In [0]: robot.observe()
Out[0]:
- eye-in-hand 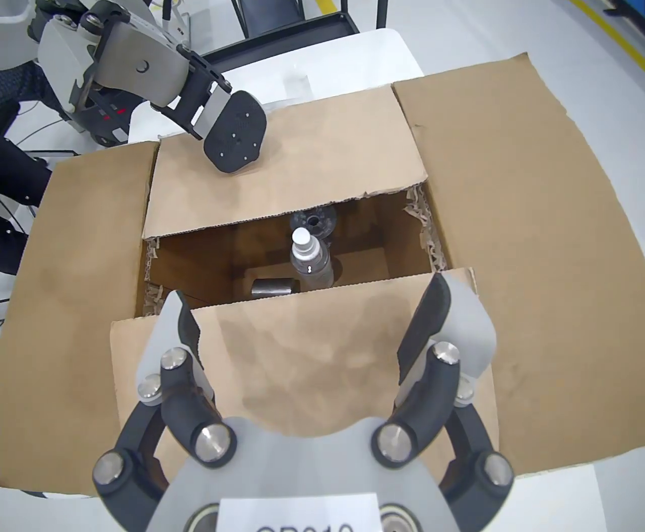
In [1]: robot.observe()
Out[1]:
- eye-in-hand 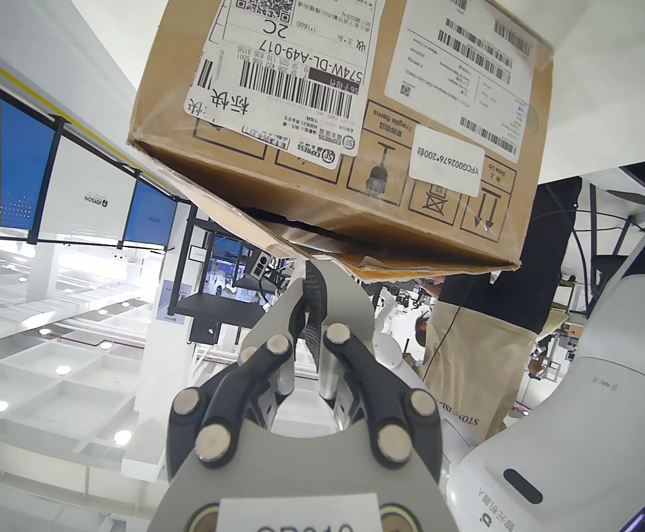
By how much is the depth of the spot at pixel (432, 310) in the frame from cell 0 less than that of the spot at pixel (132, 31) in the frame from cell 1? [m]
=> 0.133 metres
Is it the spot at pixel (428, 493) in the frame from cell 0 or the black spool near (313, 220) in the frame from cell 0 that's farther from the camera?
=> the black spool near (313, 220) in the frame from cell 0
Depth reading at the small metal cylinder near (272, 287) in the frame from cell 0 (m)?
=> 0.310 metres
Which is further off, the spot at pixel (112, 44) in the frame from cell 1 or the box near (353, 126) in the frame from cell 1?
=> the spot at pixel (112, 44) in the frame from cell 1
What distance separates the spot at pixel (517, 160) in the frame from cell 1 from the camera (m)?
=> 0.142 metres
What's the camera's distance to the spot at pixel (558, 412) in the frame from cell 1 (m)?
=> 0.403 metres
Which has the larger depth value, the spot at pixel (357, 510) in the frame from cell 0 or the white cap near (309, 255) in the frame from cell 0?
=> the white cap near (309, 255) in the frame from cell 0
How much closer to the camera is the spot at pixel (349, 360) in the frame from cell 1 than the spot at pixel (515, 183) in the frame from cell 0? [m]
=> 0.080 metres
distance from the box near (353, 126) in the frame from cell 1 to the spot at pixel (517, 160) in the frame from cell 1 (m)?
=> 0.112 metres
